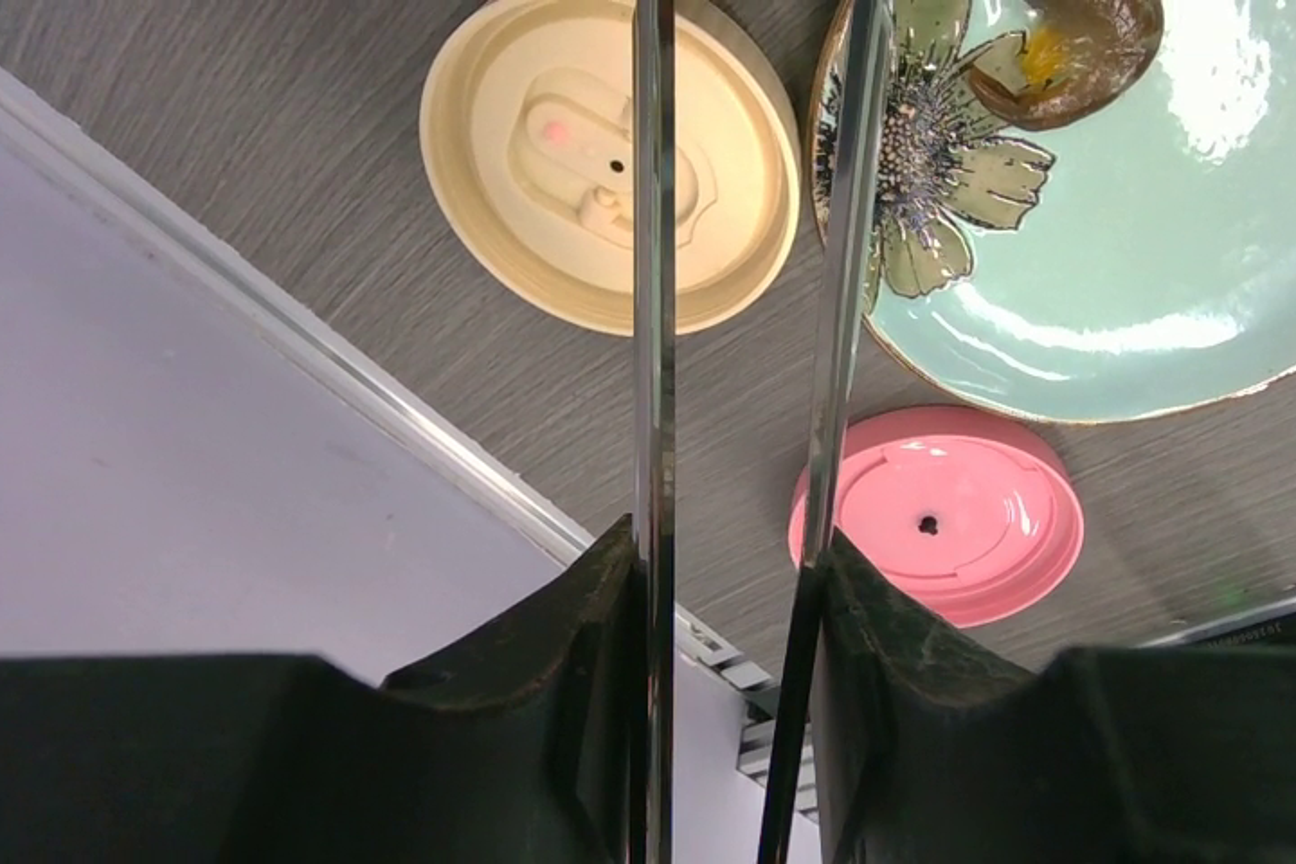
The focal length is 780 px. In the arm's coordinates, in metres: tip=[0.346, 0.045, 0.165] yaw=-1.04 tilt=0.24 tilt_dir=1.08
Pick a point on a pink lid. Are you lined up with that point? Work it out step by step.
Pink lid: at (958, 512)
Where the gripper would land: (778, 252)
Error right in the picture ≈ 0.081 m
Error up in the picture ≈ -0.130 m
Picture right, in the arm's axes = (cos(yaw), sin(yaw)) = (cos(-1.04), sin(-1.04)) = (0.506, -0.862)
Picture up, in the arm's axes = (-sin(yaw), cos(yaw)) = (0.862, 0.506)
Move = error right × picture right + error up × picture up = 0.081 × (0.506, -0.862) + (-0.130) × (0.862, 0.506) = (-0.071, -0.136) m
New position = tip + move = (0.346, 0.045) + (-0.071, -0.136) = (0.275, -0.091) m
Length of the move = √((-0.071)² + (-0.136)²) = 0.153 m
Lined up (within 0.02 m)? 0.153 ≥ 0.02, so no
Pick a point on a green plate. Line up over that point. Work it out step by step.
Green plate: at (1179, 242)
Where the gripper would land: (778, 252)
Error right in the picture ≈ 0.127 m
Error up in the picture ≈ 0.002 m
Picture right, in the arm's axes = (cos(yaw), sin(yaw)) = (cos(-1.04), sin(-1.04)) = (0.506, -0.862)
Picture up, in the arm's axes = (-sin(yaw), cos(yaw)) = (0.862, 0.506)
Move = error right × picture right + error up × picture up = 0.127 × (0.506, -0.862) + 0.002 × (0.862, 0.506) = (0.066, -0.108) m
New position = tip + move = (0.346, 0.045) + (0.066, -0.108) = (0.412, -0.063) m
Length of the move = √(0.066² + (-0.108)²) = 0.127 m
Lined up already (within 0.02 m)? 0.127 ≥ 0.02, so no
